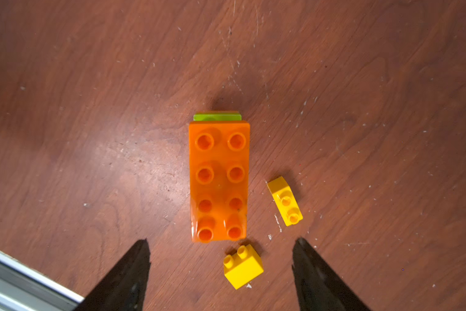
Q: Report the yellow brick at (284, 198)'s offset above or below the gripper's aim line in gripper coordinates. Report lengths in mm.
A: The gripper should go 33 mm down.
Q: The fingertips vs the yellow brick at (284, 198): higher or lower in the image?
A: In the image, the fingertips appear lower than the yellow brick at (284, 198).
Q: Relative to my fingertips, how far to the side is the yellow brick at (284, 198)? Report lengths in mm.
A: It's 50 mm to the right.
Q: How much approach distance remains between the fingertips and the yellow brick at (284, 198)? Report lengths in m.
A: 0.068 m ahead.
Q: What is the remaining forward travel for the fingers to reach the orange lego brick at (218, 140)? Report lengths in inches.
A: That'd be 1.4 in.
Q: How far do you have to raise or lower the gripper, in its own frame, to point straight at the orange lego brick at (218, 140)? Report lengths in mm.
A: The gripper should go 35 mm up.
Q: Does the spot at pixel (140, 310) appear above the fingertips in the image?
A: No.
